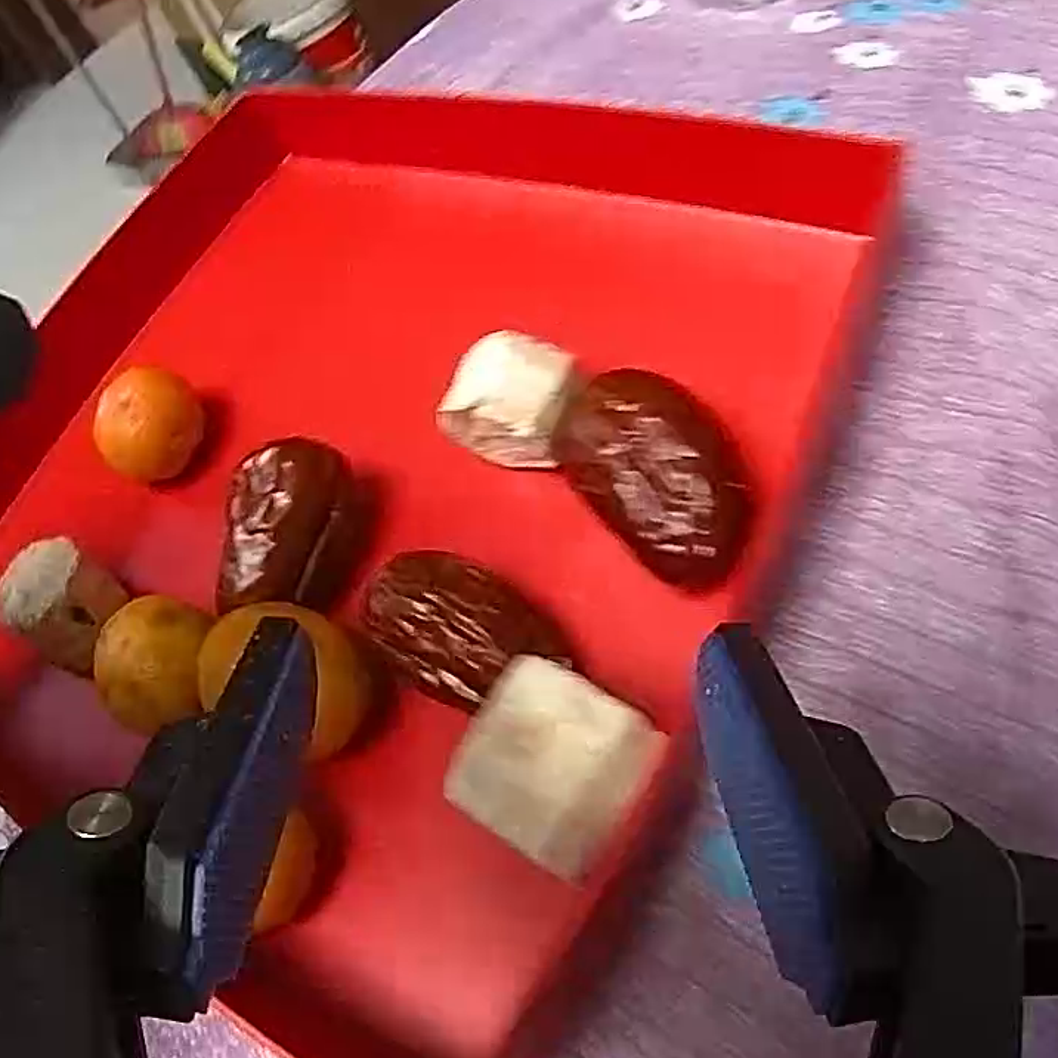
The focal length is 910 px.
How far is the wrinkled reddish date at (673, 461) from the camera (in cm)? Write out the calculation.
True size ≈ 3.1 cm
Opposite edges: (607, 525), (717, 420)
Size in pixels = √((717 - 607)² + (525 - 420)²) = 152 px
Distance from the camera = focal length × true size / size in pixels = 910 × 3.1 / 152 = 18.6 cm
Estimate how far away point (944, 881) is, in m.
0.07
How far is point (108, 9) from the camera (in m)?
3.54
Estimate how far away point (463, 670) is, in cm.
17.2
